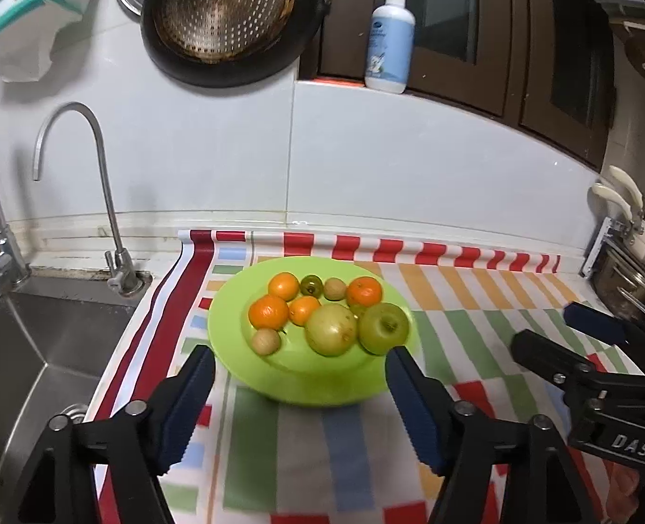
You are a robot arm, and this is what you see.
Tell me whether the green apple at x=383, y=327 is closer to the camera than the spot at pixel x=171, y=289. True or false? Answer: true
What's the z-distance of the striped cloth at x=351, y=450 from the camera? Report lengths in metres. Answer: 0.196
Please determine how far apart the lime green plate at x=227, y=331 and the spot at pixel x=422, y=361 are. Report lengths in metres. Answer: 0.203
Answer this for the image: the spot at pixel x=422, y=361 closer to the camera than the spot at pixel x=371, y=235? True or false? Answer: true
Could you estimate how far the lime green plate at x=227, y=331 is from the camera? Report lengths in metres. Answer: 0.271
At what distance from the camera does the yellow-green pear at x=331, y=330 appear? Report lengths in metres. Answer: 0.255
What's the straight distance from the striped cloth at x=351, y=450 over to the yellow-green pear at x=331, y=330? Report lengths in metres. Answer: 0.106
